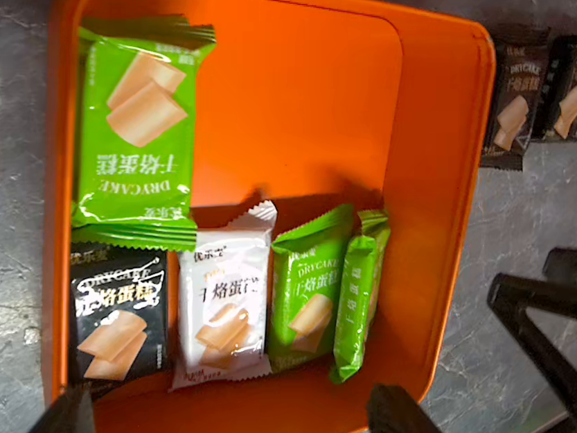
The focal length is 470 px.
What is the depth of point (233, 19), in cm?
21.3
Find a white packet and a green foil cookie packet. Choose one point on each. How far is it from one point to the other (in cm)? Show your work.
White packet: pixel (225, 269), depth ≈ 22.2 cm
Green foil cookie packet: pixel (142, 58), depth ≈ 16.8 cm
Offset in the image plane ≈ 8.9 cm
Depth offset = 22.2 − 16.8 = 5.4 cm
Distance = √(offset in the image plane² + depth offset²) = √(8.9² + 5.4²) = 10.4 cm
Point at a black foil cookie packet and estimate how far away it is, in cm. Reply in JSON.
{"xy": [119, 278], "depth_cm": 19.8}
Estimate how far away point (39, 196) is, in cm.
19.6
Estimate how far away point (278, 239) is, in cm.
23.0
